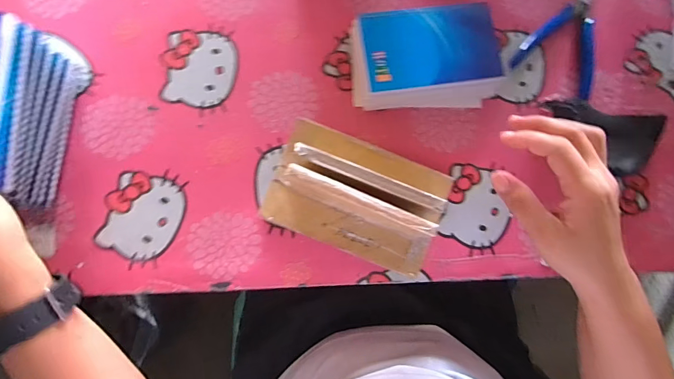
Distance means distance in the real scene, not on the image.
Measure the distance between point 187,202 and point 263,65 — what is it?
15.5cm

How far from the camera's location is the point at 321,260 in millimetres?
368

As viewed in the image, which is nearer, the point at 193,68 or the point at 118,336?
the point at 193,68

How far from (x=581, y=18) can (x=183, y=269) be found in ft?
1.569

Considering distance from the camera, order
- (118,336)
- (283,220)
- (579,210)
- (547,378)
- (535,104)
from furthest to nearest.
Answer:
(118,336)
(547,378)
(535,104)
(283,220)
(579,210)

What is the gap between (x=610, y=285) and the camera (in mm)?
270

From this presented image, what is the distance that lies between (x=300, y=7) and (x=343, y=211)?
0.713 ft

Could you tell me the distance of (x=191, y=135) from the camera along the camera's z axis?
1.240 feet

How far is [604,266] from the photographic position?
267 mm

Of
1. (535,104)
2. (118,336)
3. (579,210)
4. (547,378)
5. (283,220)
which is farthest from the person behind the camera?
(118,336)

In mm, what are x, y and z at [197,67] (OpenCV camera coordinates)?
(-139, -122, 385)

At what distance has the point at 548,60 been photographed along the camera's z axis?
1.351ft

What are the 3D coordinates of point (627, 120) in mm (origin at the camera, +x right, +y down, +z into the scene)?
(283, -67, 377)

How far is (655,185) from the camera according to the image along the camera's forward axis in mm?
394

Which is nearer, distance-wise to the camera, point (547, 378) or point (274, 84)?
point (274, 84)

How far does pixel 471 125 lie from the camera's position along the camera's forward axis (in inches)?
15.57

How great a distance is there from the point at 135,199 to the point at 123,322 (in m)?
0.829

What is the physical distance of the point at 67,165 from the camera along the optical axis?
1.196 ft

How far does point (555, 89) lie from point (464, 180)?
138 millimetres

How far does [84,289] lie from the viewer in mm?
351

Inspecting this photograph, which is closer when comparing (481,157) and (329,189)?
(329,189)

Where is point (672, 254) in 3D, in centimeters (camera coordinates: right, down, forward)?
(33.8, 6.5, 38.9)

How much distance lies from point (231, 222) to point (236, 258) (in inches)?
1.33
